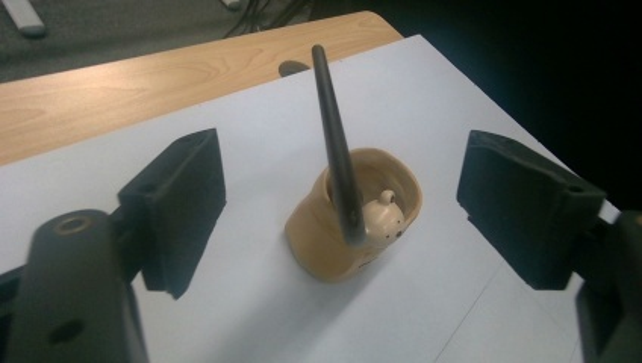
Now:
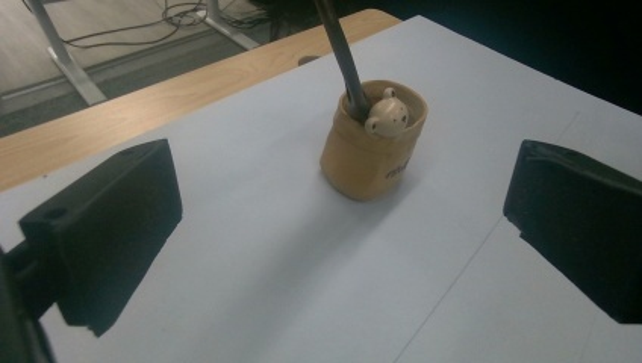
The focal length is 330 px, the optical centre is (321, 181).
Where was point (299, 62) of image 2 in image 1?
[279, 69]
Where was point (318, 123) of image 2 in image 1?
[290, 163]
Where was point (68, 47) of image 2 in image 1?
out of view
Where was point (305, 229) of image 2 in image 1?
[254, 315]
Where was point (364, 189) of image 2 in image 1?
[331, 276]
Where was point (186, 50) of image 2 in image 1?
out of view
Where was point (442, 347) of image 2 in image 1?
out of view
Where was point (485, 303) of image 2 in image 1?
out of view
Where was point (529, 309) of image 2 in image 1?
out of view
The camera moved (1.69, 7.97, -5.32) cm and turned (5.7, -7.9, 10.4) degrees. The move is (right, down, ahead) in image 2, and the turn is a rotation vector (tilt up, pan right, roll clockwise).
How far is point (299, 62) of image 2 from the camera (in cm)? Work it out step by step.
Same point in image 1: (279, 69)
Lens distortion: small
Without the rotation = (279, 69) rotated by (-5.7, 7.9, -10.4) degrees = (309, 110)
Parallax in y = 110 − 62 = 48 px
Pixels from centre = 110 − 181 = -71 px
Depth = (focal length × move down − pixels from centre × move ahead) ÷ parallax = (330 × 7.97 − (-71) × (-5.32)) ÷ 48 = (2630.1 − 377.72) ÷ 48 = 2252.38 ÷ 48 = 46.9 cm
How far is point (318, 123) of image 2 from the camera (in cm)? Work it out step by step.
Same point in image 1: (290, 163)
Lens distortion: small
Without the rotation = (290, 163) rotated by (-5.7, 7.9, -10.4) degrees = (336, 197)
Parallax in y = 197 − 123 = 74 px
Pixels from centre = 197 − 181 = 16 px
Depth = (focal length × move down − pixels from centre × move ahead) ÷ parallax = (330 × 7.97 − 16 × (-5.32)) ÷ 74 = (2630.1 − (-85.12)) ÷ 74 = 2715.22 ÷ 74 = 36.7 cm
